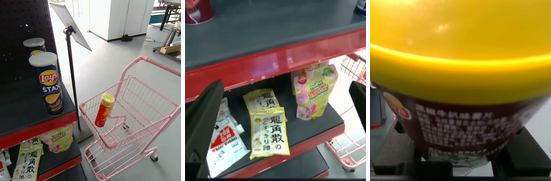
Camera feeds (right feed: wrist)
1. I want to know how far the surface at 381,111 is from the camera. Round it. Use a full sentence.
The distance from the camera to the surface at 381,111 is 40 inches.
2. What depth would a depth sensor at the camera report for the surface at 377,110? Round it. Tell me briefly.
The depth at the surface at 377,110 is 39 inches.
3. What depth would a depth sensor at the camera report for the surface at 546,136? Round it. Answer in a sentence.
The distance from the camera to the surface at 546,136 comes out to 52 inches.
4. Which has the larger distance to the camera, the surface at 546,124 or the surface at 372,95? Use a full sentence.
Of the surface at 546,124 and the surface at 372,95, the one sitting further away is the surface at 546,124.
